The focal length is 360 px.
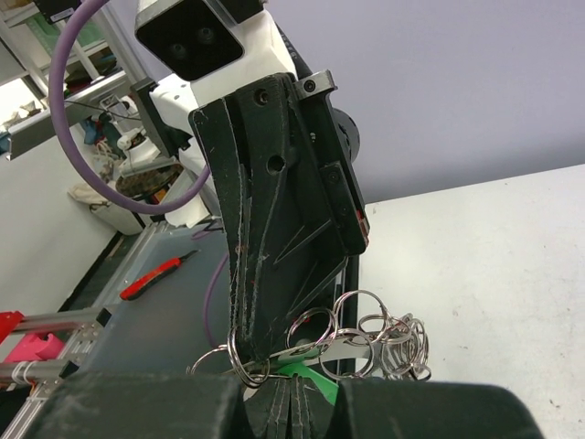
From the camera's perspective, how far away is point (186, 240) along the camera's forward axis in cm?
90.0

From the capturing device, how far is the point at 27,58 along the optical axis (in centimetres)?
255.8

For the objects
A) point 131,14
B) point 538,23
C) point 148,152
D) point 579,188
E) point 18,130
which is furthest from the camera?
point 148,152

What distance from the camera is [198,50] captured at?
182 millimetres

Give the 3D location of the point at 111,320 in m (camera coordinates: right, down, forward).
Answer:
(-0.380, 0.217, 0.755)

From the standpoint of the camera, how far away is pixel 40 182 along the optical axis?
253.0 cm

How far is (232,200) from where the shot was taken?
6.27 inches

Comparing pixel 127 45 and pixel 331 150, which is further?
pixel 127 45

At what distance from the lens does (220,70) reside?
0.19 m

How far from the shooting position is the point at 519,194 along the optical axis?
61.5cm

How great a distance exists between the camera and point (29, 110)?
266.8 cm

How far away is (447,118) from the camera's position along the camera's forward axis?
0.65 meters

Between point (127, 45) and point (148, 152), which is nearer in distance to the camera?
point (127, 45)

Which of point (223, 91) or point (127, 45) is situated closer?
point (223, 91)

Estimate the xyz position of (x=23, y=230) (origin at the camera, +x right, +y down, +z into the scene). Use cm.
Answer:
(-177.9, 8.5, 236.4)

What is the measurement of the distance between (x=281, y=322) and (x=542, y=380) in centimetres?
39.3

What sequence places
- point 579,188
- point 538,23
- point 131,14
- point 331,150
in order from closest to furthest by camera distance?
point 331,150, point 538,23, point 579,188, point 131,14

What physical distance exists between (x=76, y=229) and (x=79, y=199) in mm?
228

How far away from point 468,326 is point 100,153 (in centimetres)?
319.6

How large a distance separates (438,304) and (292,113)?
43.7 centimetres

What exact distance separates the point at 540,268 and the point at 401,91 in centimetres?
35.5

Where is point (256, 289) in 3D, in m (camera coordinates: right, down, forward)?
(-0.013, 0.027, 0.138)

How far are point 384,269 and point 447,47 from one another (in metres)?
0.37
